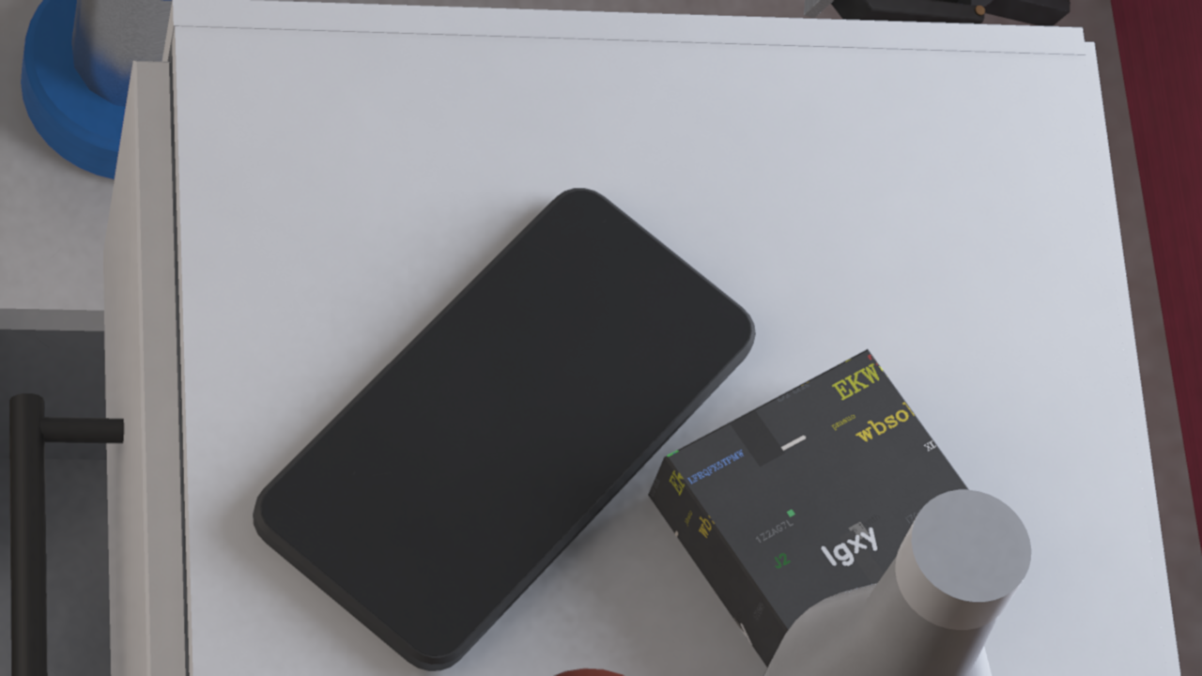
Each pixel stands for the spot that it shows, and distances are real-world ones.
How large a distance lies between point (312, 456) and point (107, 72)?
33.32 inches

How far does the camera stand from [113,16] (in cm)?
208.0

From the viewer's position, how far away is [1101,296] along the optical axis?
54.68 inches

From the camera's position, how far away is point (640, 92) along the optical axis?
1394 millimetres

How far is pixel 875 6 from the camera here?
1.977 metres

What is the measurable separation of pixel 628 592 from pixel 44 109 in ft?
2.930

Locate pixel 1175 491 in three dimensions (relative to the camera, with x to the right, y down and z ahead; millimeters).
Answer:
(283, 76, 2189)

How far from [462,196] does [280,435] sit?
102 mm

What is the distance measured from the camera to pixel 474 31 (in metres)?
1.393

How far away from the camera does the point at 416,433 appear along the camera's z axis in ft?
4.319

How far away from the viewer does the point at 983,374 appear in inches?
53.89

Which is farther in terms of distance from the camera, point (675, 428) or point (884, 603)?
point (675, 428)

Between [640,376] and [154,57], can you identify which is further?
[154,57]

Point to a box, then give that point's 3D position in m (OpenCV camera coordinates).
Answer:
(803, 496), at (0.060, 0.047, 1.307)

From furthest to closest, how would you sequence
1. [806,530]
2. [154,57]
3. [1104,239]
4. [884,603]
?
[154,57] → [1104,239] → [806,530] → [884,603]

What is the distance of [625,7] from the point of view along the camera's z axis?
226.3cm

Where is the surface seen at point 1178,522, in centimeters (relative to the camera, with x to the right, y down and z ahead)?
(28.4, 9.1, 218.1)

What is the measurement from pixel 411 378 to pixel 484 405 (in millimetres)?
23
